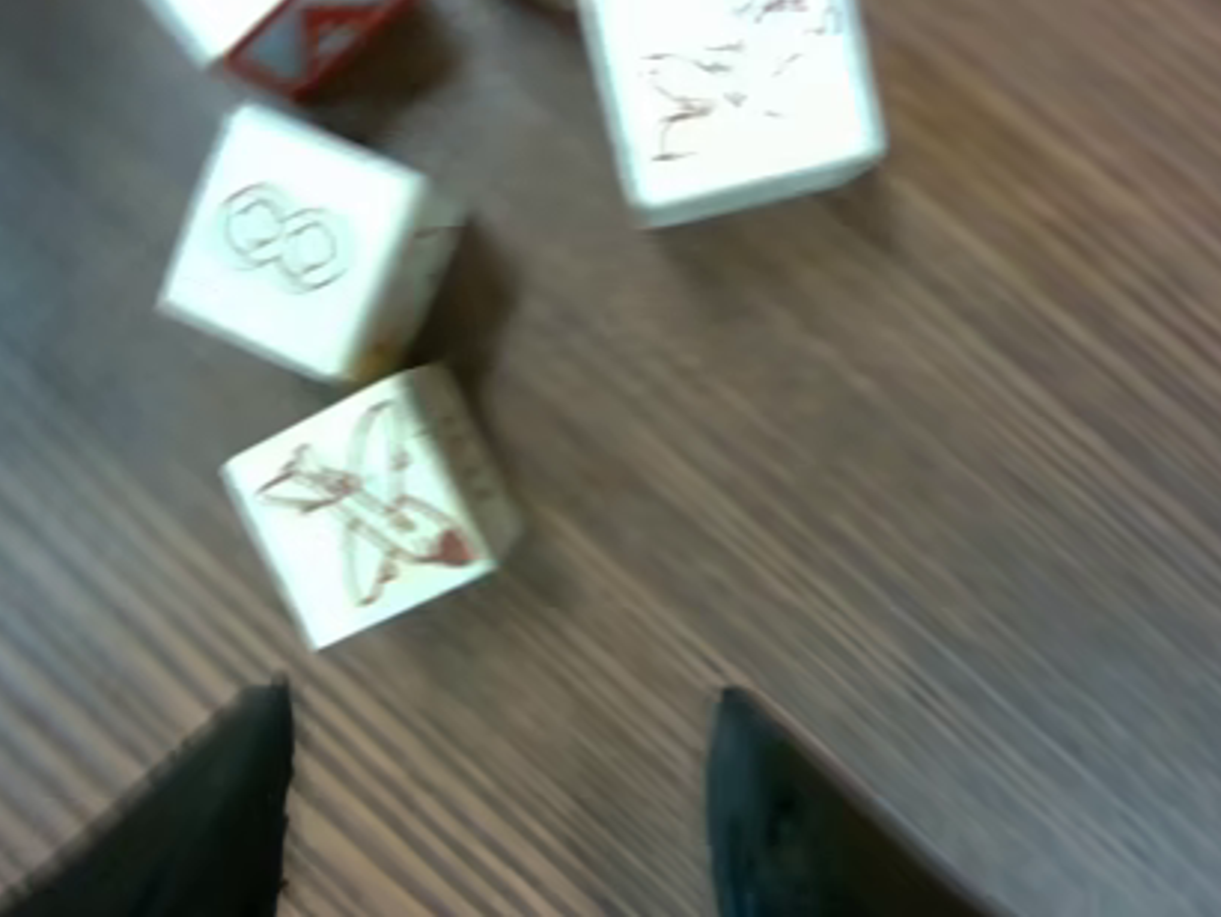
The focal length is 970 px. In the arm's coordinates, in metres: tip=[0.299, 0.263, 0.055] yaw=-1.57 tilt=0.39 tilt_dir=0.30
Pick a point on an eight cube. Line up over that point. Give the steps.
Eight cube: at (320, 227)
Spot straight below the gripper: (550, 565)
Offset right in the image ≈ -0.029 m
Offset up in the image ≈ 0.052 m
Image right, in the arm's axes = (cos(yaw), sin(yaw)) = (cos(-1.57), sin(-1.57)) = (0.001, -1.000)
Image up, in the arm's axes = (-sin(yaw), cos(yaw)) = (1.000, 0.001)
Move = offset right × image right + offset up × image up = -0.029 × (0.001, -1.000) + 0.052 × (1.000, 0.001) = (0.052, 0.029) m
Target = tip + move = (0.299, 0.263) + (0.052, 0.029) = (0.351, 0.292) m
Length of the move = √(0.052² + 0.029²) = 0.060 m
Already lined up (within 0.02 m)? 0.060 ≥ 0.02, so no
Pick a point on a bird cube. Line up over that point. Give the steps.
Bird cube: at (725, 34)
Spot straight below the gripper: (550, 565)
Offset right in the image ≈ 0.024 m
Offset up in the image ≈ 0.076 m
Image right, in the arm's axes = (cos(yaw), sin(yaw)) = (cos(-1.57), sin(-1.57)) = (0.001, -1.000)
Image up, in the arm's axes = (-sin(yaw), cos(yaw)) = (1.000, 0.001)
Move = offset right × image right + offset up × image up = 0.024 × (0.001, -1.000) + 0.076 × (1.000, 0.001) = (0.076, -0.024) m
Target = tip + move = (0.299, 0.263) + (0.076, -0.024) = (0.375, 0.239) m
Length of the move = √(0.076² + (-0.024)²) = 0.080 m
Already lined up (within 0.02 m)? 0.080 ≥ 0.02, so no
